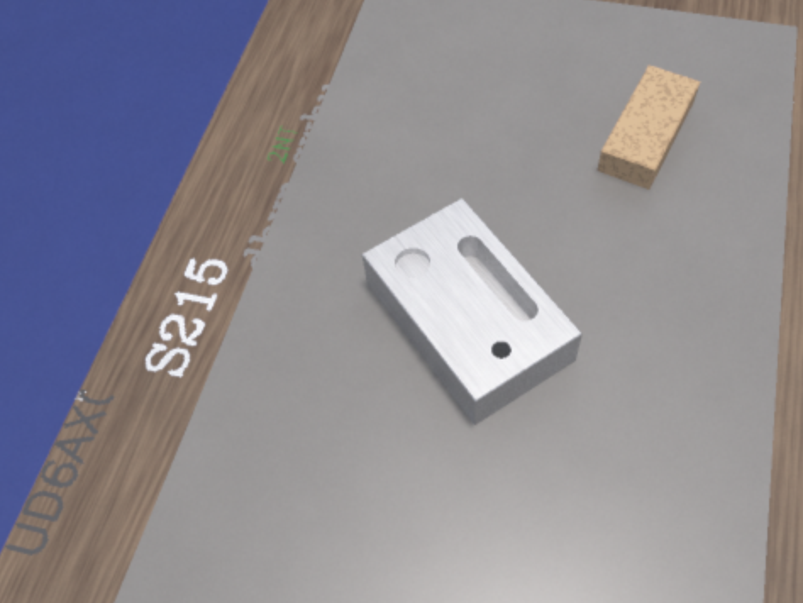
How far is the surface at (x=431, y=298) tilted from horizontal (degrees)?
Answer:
about 0°
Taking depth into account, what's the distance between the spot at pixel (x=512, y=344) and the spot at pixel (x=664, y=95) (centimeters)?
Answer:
about 16 centimeters
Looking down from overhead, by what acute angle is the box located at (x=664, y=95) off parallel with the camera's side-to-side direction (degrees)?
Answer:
about 61°
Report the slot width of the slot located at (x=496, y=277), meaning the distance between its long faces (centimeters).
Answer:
about 1 centimeter
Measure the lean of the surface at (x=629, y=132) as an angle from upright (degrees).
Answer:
about 90°
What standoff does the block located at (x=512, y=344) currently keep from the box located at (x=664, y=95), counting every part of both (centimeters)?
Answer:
about 7 centimeters
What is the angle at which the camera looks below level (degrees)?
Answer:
about 58°
